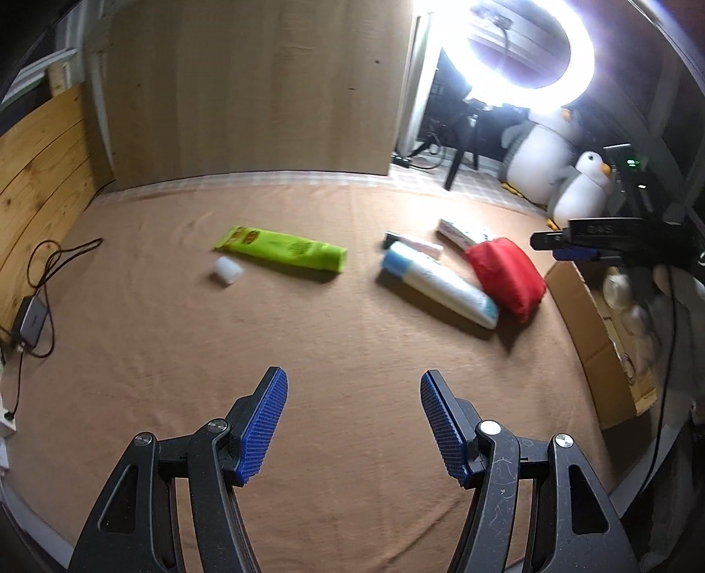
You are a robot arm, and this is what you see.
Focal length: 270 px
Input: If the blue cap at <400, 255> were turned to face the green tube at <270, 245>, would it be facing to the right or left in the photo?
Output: left
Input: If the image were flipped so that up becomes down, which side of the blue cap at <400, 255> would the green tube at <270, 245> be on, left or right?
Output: left
